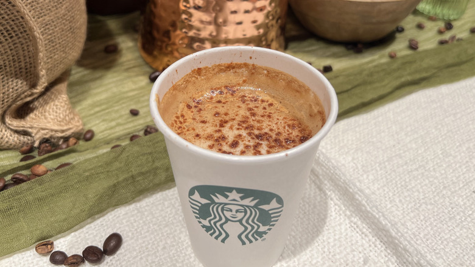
Could you check if the white cup lip at (239, 157) is closer to the camera than 57 centimetres? -> yes
Q: distance between the white cup lip at (239, 157) and the espresso drink at (242, 109) (cm)? -> 6.2 centimetres
Which has the lower depth value, pixel (339, 153) or pixel (273, 59)? -> pixel (273, 59)
Depth reading at the espresso drink at (242, 109) (cm)? -> 28.7 centimetres
Any idea how far pixel (339, 153) is from the green siren logo at (234, 212) (cm)? -> 14.2 centimetres
Tell which is farther away: pixel (235, 189) or pixel (35, 7). -> pixel (35, 7)
